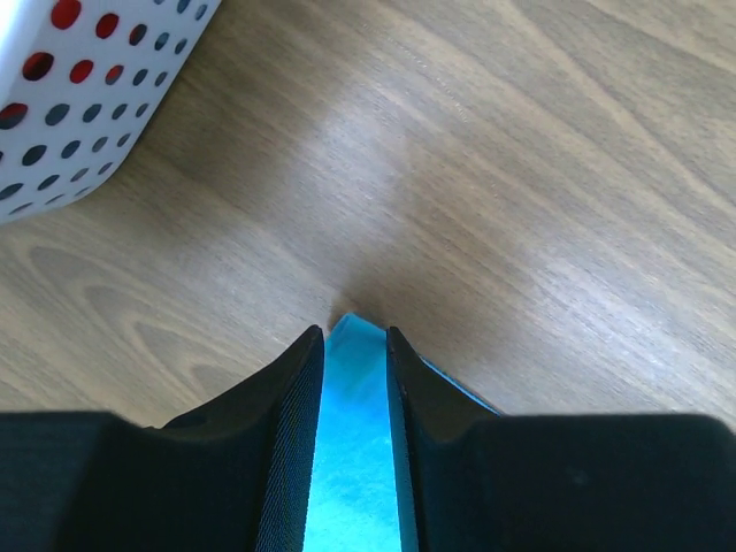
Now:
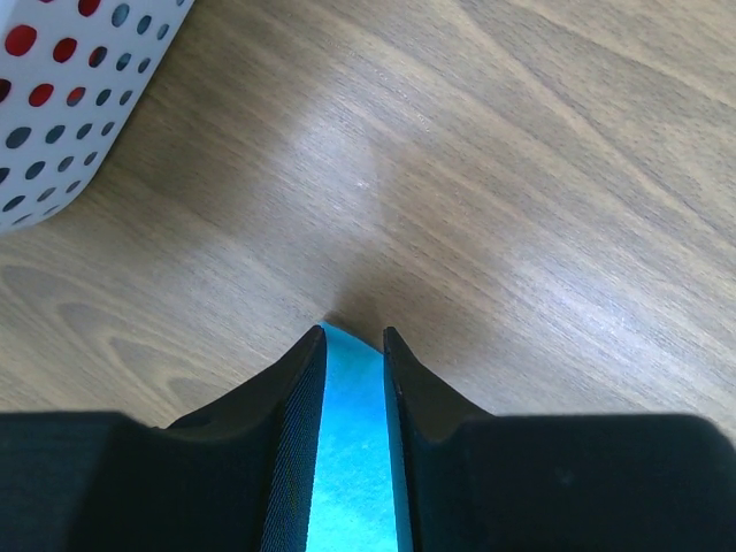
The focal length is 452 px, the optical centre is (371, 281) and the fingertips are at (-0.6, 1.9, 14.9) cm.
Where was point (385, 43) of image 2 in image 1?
[425, 29]
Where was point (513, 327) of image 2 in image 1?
[544, 325]
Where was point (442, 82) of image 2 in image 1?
[482, 71]
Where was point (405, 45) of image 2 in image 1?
[445, 32]
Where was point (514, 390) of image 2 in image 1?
[543, 390]
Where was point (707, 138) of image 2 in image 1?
out of view
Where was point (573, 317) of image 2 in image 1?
[607, 318]
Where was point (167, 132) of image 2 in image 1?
[199, 116]
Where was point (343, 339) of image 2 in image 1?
[369, 332]
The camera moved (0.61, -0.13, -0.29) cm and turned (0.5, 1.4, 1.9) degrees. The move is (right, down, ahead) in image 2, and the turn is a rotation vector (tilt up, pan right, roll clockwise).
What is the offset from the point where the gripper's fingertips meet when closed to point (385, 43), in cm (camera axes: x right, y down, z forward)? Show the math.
In image 1: (425, 29)
Lens distortion: small
Without the rotation = (425, 29) rotated by (-0.5, -1.4, -1.9) degrees = (405, 33)
Parallax in x = 405 - 385 = 20 px
Pixels from centre = 405 - 371 = 34 px
Depth = (focal length * move right - pixels from centre * move ahead) / parallax = (452 * 0.61 - 34 * (-0.29)) / 20 = (275.72 - (-9.86)) / 20 = 285.58 / 20 = 14.3 cm
Right of the camera = (x - centre x) * depth / focal length = (385 - 371) * 14.3 / 452 = 0.4 cm
Down from the camera = (y - centre y) * depth / focal length = (43 - 281) * 14.3 / 452 = -7.5 cm
From the fingertips = (right, down, depth) - fingertips = (0.4, -7.5, 14.3) - (-0.6, 1.9, 14.9) = (1.0, -9.4, -0.6) cm
Between the fingers? no
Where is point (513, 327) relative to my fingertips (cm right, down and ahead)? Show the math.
In image 1: (544, 325)
Lens distortion: small
Without the rotation = (544, 325) rotated by (-0.5, -1.4, -1.9) degrees = (533, 323)
Parallax in x = 533 - 513 = 20 px
Pixels from centre = 533 - 371 = 162 px
Depth = (focal length * move right - pixels from centre * move ahead) / parallax = (452 * 0.61 - 162 * (-0.29)) / 20 = (275.72 - (-46.98)) / 20 = 322.7 / 20 = 16.1 cm
Right of the camera = (x - centre x) * depth / focal length = (513 - 371) * 16.1 / 452 = 5.1 cm
Down from the camera = (y - centre y) * depth / focal length = (327 - 281) * 16.1 / 452 = 1.6 cm
From the fingertips = (right, down, depth) - fingertips = (5.1, 1.6, 16.1) - (-0.6, 1.9, 14.9) = (5.7, -0.3, 1.2) cm
Between the fingers? no
